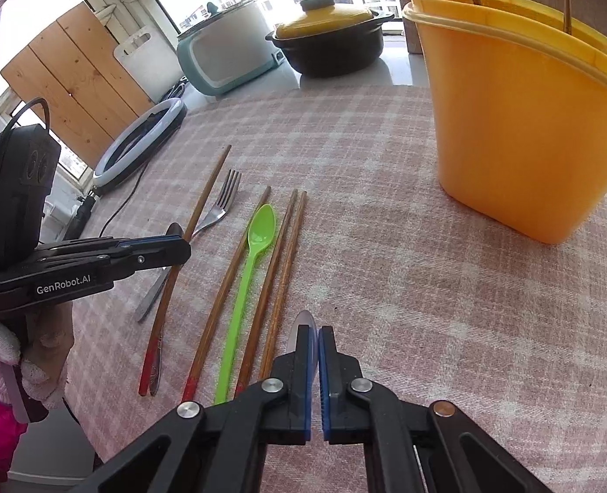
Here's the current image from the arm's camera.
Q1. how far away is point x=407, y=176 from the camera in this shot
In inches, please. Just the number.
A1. 7.9

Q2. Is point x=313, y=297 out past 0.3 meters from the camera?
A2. Nope.

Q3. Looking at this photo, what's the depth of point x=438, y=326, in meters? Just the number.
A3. 0.141

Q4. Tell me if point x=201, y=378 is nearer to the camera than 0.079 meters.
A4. Nope.

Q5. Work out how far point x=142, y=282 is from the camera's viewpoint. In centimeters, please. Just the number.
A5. 25.1

